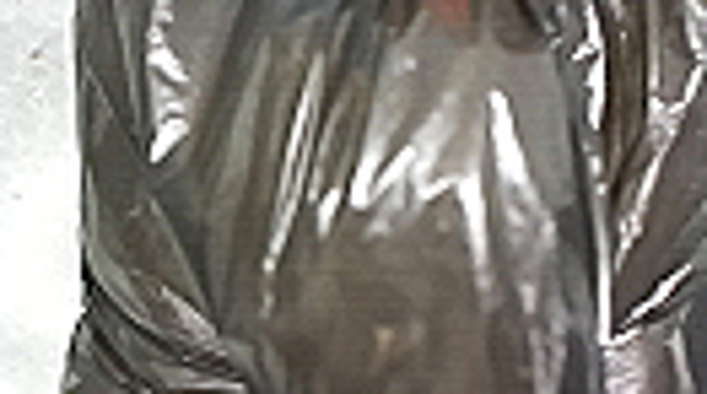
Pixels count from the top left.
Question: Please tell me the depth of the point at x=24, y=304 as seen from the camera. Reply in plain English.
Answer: It's 61.0 centimetres away.

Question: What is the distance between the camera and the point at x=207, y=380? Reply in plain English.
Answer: Roughly 13.6 centimetres from the viewpoint.

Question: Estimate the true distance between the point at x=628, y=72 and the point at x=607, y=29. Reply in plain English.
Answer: Approximately 1.3 centimetres.

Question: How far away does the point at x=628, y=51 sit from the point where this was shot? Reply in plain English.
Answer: 13.6 centimetres.

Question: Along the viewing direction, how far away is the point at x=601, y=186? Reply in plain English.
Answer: 12.3 centimetres.

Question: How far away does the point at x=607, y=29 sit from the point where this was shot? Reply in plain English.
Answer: Maybe 13.8 centimetres.

